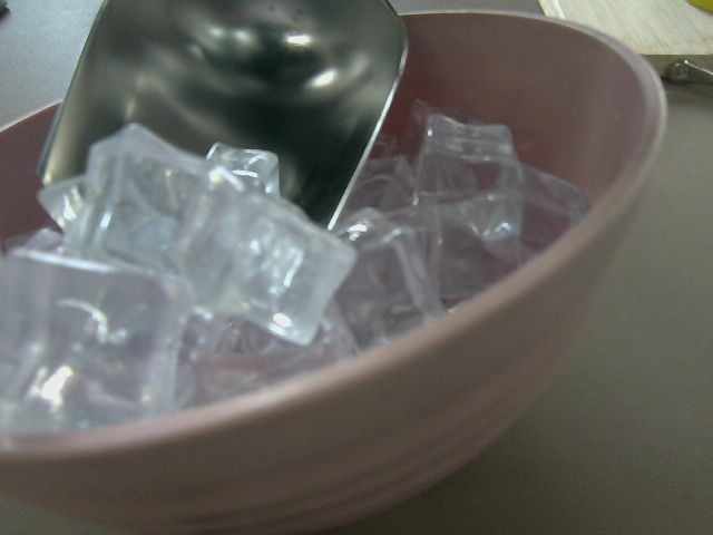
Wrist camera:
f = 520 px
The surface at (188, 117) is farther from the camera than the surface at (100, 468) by 0.098 m.
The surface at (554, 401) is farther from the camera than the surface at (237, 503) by 0.099 m.
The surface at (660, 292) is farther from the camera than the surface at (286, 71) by 0.046 m.
